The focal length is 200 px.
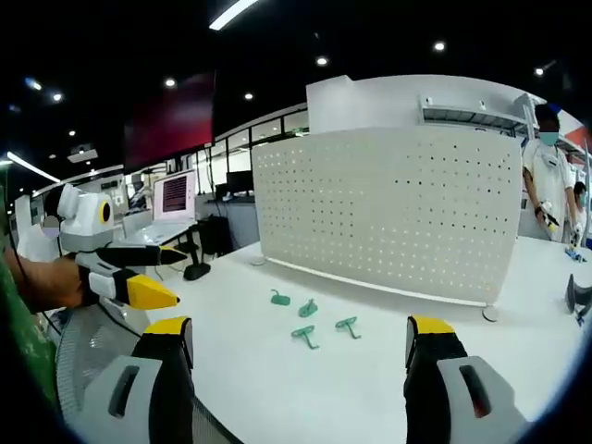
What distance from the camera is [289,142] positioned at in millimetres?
481

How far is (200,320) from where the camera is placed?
1.157 feet

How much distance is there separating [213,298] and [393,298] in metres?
0.436

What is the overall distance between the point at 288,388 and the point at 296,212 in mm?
421

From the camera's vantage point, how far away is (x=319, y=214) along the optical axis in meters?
0.487

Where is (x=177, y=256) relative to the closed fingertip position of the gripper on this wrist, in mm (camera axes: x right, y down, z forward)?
(-173, -19, 93)

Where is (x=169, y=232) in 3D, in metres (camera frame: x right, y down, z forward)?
(-0.526, 0.015, 0.671)

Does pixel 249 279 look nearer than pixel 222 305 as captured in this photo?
No

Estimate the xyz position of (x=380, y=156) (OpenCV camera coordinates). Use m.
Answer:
(0.168, -0.149, 0.359)

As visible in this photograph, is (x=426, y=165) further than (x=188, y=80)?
No

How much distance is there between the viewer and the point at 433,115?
1602 millimetres

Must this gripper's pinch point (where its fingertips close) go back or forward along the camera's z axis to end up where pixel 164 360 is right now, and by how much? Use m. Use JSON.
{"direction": "back", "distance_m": 0.078}

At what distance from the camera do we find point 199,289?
18.81 inches

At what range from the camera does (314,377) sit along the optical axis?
0.226m

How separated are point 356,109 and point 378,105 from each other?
1.119ft

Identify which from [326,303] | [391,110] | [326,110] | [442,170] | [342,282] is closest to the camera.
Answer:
[442,170]

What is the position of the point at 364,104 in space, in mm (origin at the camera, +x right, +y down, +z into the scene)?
(954, -1814, 2305)

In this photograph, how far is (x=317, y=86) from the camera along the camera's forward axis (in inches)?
97.09

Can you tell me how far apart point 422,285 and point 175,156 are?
0.954m

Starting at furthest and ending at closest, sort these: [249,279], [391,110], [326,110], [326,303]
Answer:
[326,110]
[391,110]
[249,279]
[326,303]

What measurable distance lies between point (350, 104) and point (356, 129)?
2.611 metres

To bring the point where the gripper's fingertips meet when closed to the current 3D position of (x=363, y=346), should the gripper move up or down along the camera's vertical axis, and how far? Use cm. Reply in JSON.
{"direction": "down", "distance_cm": 14.4}

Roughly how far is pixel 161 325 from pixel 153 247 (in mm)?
178

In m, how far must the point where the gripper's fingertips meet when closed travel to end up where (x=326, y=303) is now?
0.305

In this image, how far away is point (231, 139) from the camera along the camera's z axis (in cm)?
471.1

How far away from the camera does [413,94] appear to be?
6.202 ft

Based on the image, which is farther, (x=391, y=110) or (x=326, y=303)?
(x=391, y=110)
